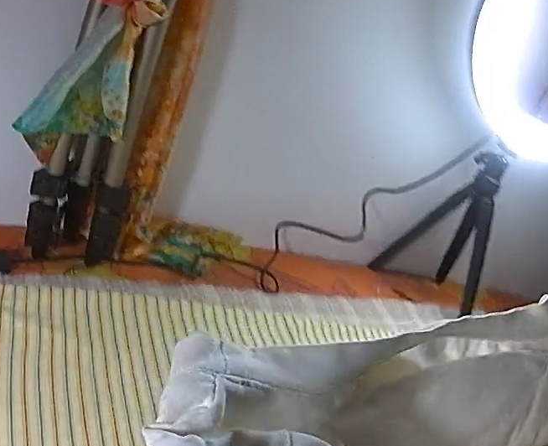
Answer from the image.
Distance of point (511, 228) from camera < 140 cm? Return JSON. Answer: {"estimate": true}
Which object, point (271, 12) or point (30, 14), has more distance to the camera? Return JSON. Answer: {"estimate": "point (271, 12)"}
At which pixel can you see a folded tripod, and how far away, in centimetres? Return JSON. Answer: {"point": [149, 69], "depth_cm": 35.6}
